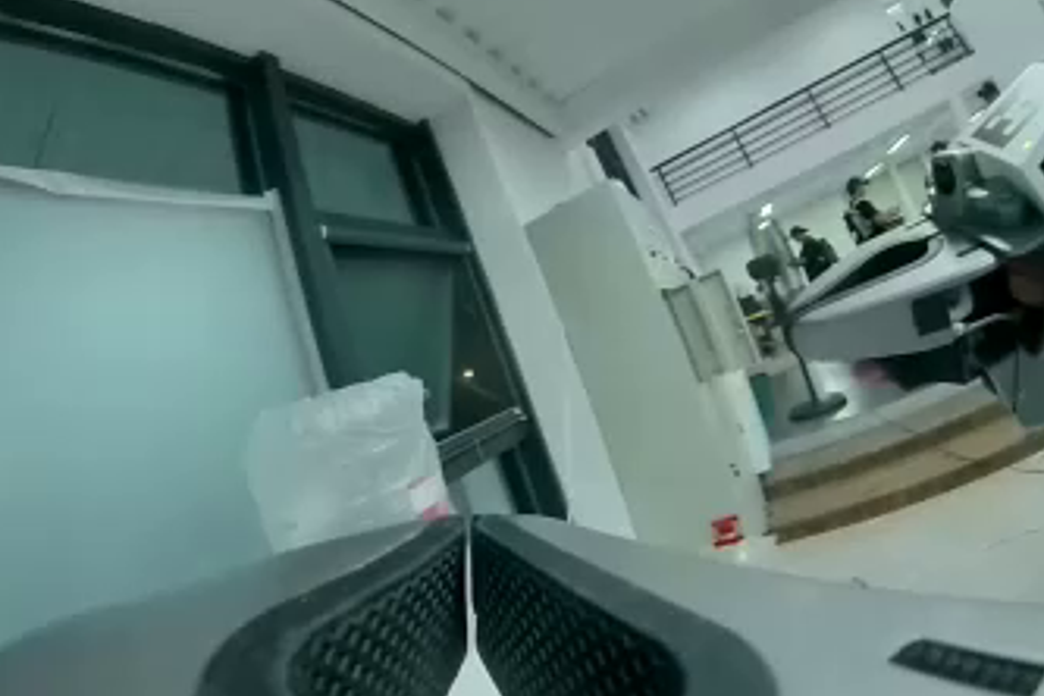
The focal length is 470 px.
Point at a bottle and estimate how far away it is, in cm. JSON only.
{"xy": [349, 456], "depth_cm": 58.3}
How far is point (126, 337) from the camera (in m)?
0.878
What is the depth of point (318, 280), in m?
1.286
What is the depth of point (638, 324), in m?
1.694
